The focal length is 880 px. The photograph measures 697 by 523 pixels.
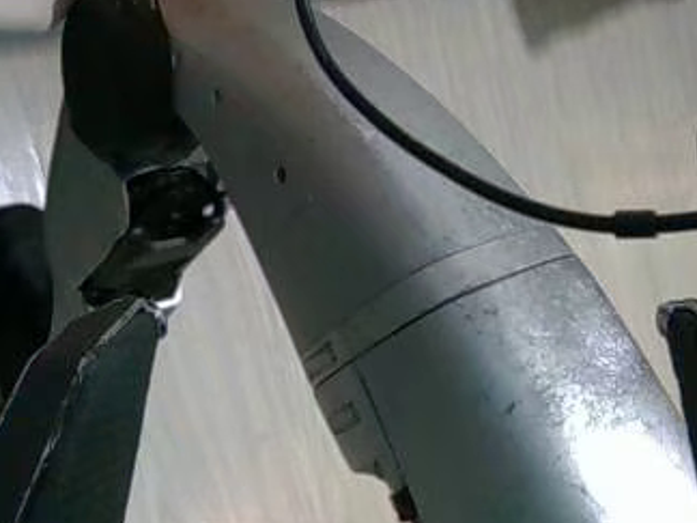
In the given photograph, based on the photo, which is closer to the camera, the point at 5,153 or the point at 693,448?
the point at 693,448

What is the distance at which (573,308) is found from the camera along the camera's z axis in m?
0.235

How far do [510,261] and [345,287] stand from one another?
49 millimetres

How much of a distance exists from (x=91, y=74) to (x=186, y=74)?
0.208ft

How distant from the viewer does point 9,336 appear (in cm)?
62.3

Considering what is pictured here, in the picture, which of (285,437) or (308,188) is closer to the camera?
(308,188)

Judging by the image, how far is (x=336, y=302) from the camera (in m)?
0.258

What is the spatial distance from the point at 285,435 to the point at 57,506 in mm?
769

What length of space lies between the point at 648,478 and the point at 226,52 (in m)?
0.207

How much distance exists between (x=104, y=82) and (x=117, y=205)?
0.255 ft

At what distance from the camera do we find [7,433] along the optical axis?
82 millimetres

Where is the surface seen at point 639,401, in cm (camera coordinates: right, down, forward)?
(7.2, 3.4, 22.2)

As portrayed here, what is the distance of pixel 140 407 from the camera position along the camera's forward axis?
0.108 m

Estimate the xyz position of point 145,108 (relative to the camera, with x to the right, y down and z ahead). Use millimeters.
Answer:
(-87, -65, 368)

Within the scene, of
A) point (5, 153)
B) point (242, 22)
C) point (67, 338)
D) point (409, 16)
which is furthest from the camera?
point (409, 16)

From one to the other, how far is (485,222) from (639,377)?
0.057 metres

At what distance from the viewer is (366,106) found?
26.8 cm

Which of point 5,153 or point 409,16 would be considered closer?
point 5,153

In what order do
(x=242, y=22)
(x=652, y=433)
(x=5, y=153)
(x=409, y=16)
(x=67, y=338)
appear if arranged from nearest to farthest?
(x=67, y=338), (x=652, y=433), (x=242, y=22), (x=5, y=153), (x=409, y=16)

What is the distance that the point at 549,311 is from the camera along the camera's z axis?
23.1 cm

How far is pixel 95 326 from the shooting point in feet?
0.329

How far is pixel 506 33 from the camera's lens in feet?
3.574

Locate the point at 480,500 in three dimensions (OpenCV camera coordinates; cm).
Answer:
(3.2, 5.7, 21.8)
